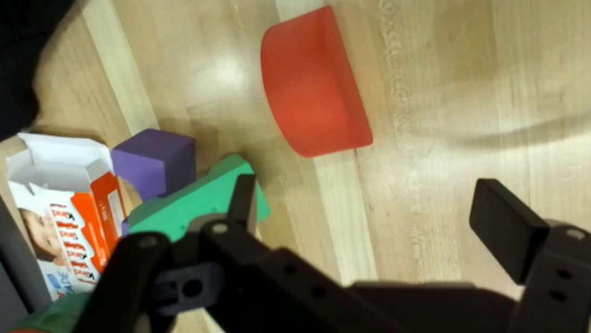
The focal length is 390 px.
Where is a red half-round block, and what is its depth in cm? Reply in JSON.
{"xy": [311, 85], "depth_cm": 18.7}
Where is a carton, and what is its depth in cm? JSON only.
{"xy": [73, 222], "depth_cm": 29.8}
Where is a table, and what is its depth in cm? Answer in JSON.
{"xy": [567, 61], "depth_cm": 18.6}
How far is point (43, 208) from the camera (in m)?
0.301
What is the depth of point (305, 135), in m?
0.200
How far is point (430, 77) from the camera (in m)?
0.208
